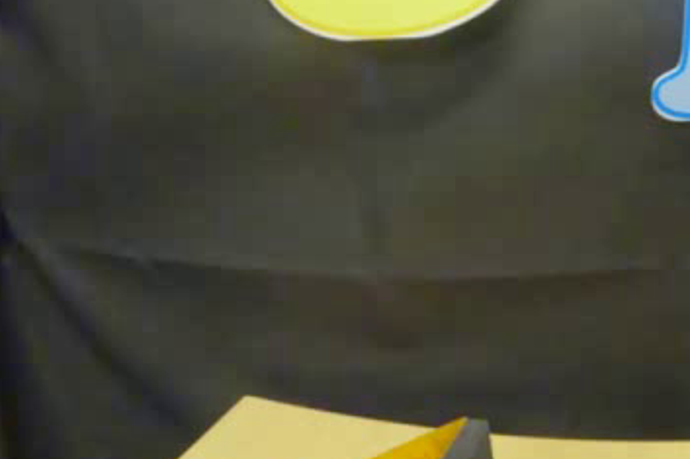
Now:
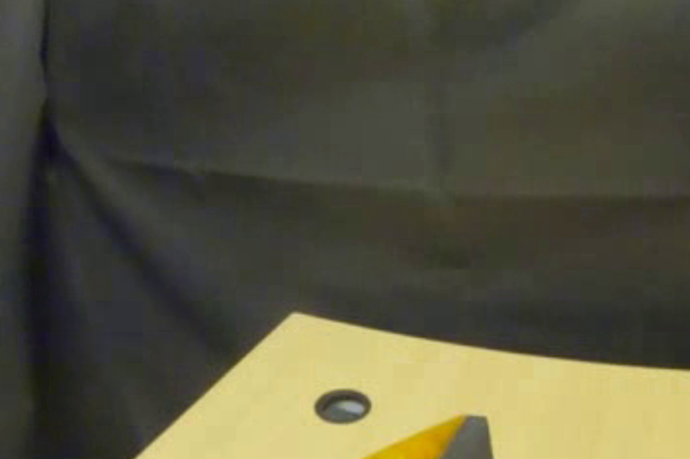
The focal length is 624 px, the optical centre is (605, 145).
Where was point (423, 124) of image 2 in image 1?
[353, 207]
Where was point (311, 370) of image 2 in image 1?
[265, 452]
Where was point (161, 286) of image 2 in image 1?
[119, 369]
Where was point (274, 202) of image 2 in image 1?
[217, 288]
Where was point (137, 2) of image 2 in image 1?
[75, 89]
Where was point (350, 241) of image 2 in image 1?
[294, 325]
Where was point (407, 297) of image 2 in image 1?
[355, 380]
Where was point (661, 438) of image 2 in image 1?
out of view
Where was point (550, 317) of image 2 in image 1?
[499, 395]
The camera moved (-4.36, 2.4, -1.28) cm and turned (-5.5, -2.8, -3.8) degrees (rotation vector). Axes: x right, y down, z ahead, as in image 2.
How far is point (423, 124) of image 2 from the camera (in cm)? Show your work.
In image 1: (353, 207)
Lens distortion: too large to triangulate
Depth by eye ~ 65.3 cm
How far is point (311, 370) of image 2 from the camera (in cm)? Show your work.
In image 1: (265, 452)
Lens distortion: too large to triangulate
Depth by eye ~ 59.2 cm
